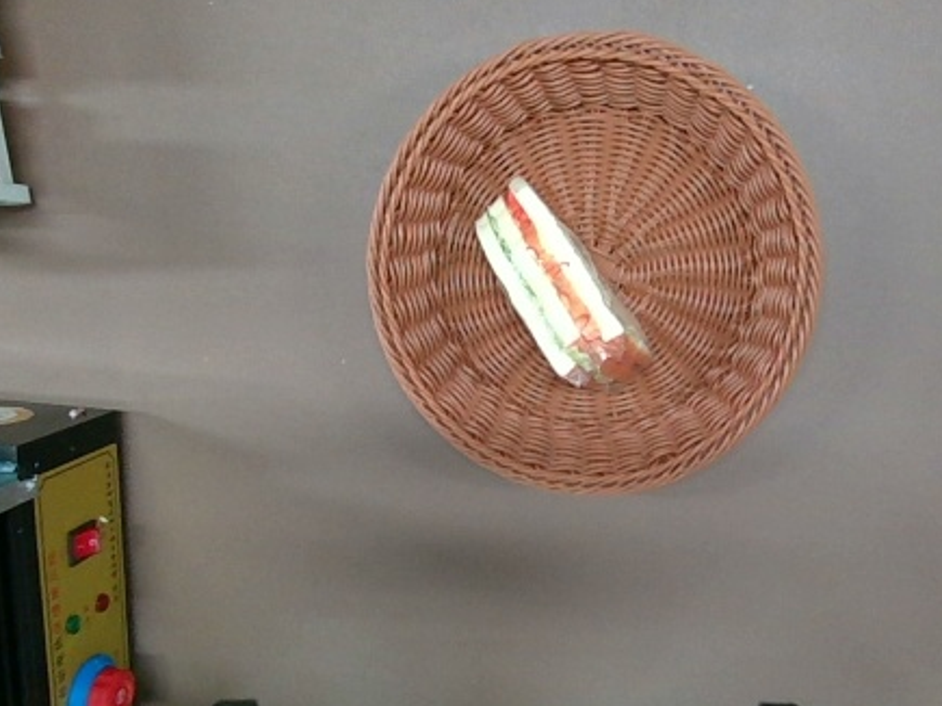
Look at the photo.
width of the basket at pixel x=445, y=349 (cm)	29.0
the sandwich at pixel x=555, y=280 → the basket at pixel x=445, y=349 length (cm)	12.8
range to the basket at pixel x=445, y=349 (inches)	23.3
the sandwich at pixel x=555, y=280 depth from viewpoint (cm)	49.7
